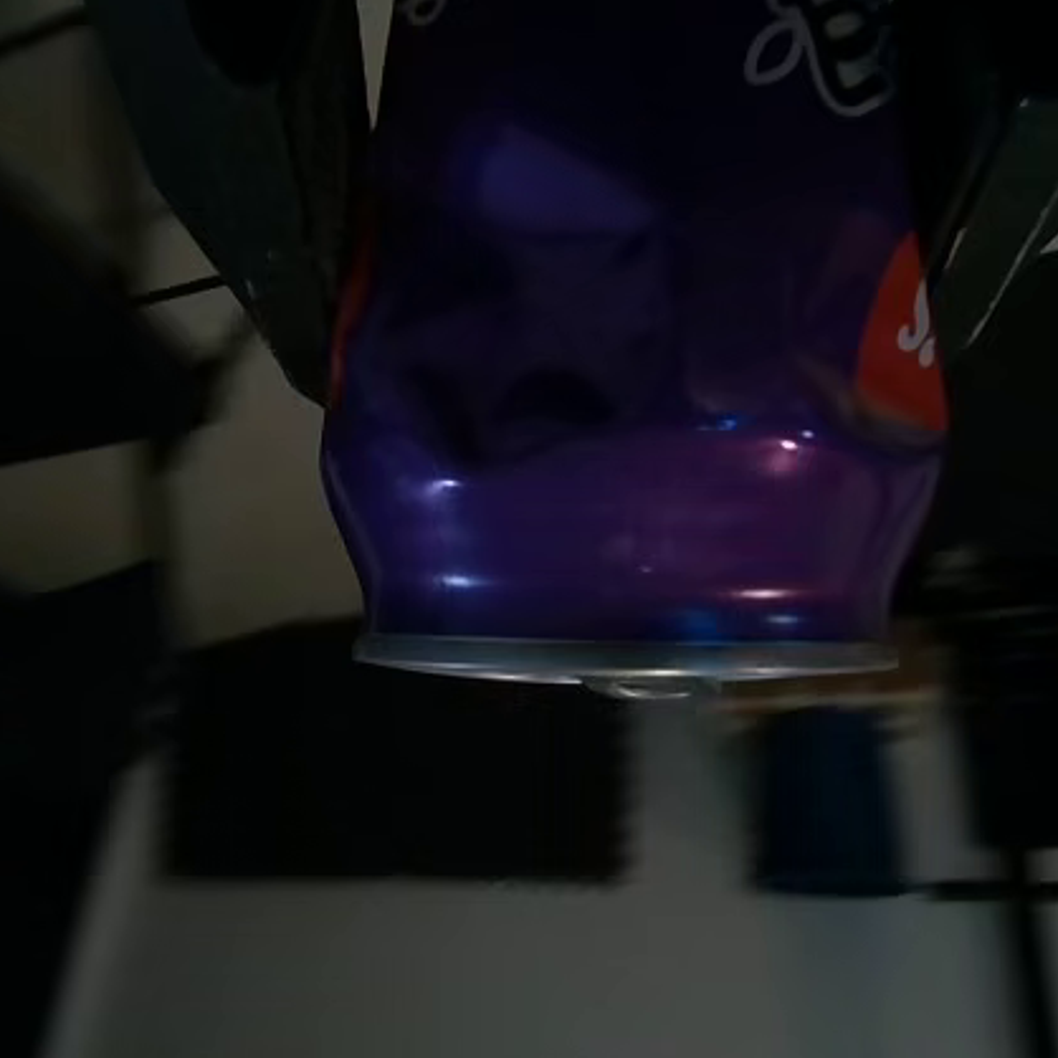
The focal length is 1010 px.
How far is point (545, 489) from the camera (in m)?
0.065
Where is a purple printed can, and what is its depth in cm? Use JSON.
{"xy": [634, 423], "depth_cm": 6.4}
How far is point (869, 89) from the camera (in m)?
0.070
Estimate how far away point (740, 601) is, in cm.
6.7
